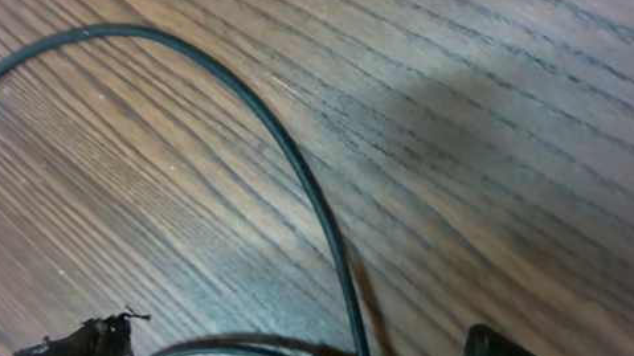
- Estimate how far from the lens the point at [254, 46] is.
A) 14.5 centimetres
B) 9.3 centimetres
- A) 14.5 centimetres
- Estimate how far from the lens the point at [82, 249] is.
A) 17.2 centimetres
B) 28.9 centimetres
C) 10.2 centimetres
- A) 17.2 centimetres
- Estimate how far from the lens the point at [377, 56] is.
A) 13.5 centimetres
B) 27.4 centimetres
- A) 13.5 centimetres
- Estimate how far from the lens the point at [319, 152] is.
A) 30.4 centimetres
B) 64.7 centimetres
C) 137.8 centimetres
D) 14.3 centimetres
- D) 14.3 centimetres
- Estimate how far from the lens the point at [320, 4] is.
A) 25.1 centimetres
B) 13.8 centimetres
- B) 13.8 centimetres
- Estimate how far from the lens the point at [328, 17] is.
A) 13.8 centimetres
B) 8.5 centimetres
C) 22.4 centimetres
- A) 13.8 centimetres
